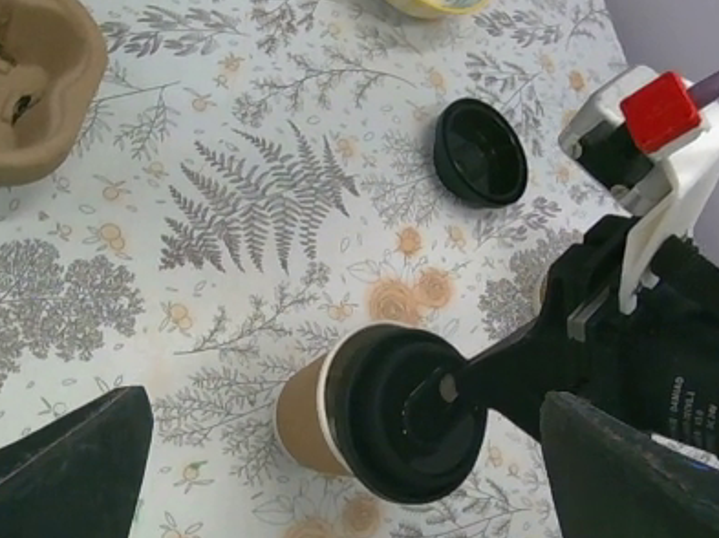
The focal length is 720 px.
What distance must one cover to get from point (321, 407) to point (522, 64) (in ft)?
1.365

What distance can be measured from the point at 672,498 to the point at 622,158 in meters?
0.168

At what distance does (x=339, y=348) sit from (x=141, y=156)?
0.179 m

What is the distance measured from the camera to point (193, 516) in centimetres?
39.2

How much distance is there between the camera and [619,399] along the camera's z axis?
0.265m

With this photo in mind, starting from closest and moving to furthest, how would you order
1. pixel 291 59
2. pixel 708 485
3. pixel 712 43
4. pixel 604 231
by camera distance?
pixel 708 485 → pixel 604 231 → pixel 291 59 → pixel 712 43

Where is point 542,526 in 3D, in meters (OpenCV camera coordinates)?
(0.135, 0.189, 0.516)

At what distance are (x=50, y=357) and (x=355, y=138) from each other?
26.2cm

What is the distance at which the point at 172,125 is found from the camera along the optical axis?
1.498ft

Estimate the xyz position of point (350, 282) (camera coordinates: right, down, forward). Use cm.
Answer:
(-0.6, 1.0, 49.0)

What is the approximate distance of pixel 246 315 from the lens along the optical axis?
1.457ft

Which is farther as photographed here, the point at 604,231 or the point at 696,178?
the point at 604,231

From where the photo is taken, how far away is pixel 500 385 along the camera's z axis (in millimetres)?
339

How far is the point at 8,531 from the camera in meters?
0.087

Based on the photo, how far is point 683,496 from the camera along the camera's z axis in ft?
0.284

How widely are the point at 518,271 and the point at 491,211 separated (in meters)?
0.053

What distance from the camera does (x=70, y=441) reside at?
108 mm

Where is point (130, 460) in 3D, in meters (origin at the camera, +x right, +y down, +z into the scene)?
(-0.044, 0.037, 0.135)

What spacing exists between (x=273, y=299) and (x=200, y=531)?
0.148 meters

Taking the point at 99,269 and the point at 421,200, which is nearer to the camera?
the point at 99,269

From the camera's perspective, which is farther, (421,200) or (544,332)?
(421,200)

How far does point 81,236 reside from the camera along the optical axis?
16.00 inches

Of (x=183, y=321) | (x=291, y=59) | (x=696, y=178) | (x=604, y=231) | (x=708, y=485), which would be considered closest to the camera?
(x=708, y=485)
